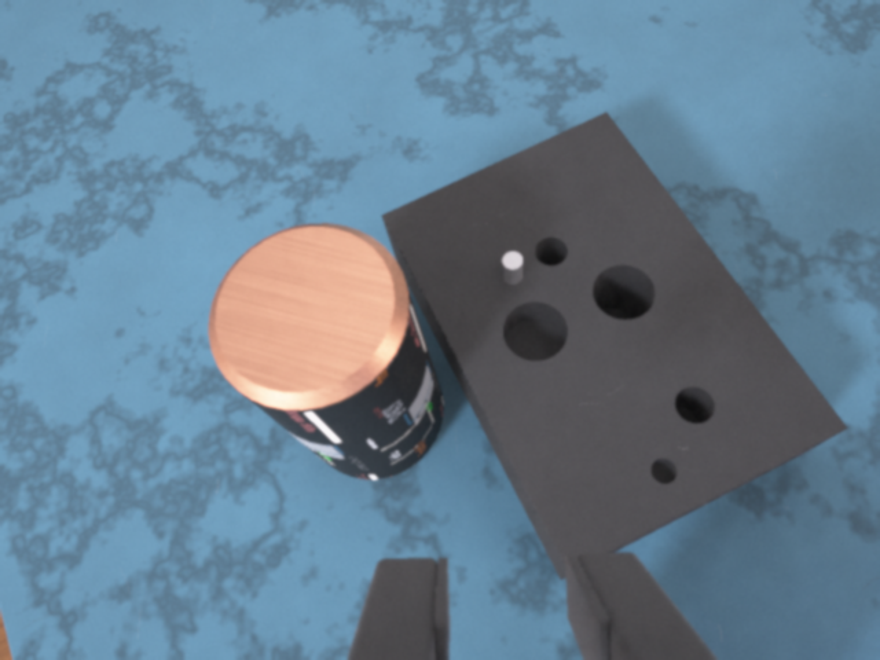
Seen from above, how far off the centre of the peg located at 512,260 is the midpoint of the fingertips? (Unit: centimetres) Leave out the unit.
13
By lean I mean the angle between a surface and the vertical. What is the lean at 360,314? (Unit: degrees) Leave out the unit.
90
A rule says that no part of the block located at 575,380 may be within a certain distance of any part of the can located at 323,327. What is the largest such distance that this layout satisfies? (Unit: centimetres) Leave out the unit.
1
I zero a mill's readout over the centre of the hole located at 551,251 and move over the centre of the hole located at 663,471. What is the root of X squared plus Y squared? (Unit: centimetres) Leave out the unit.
10
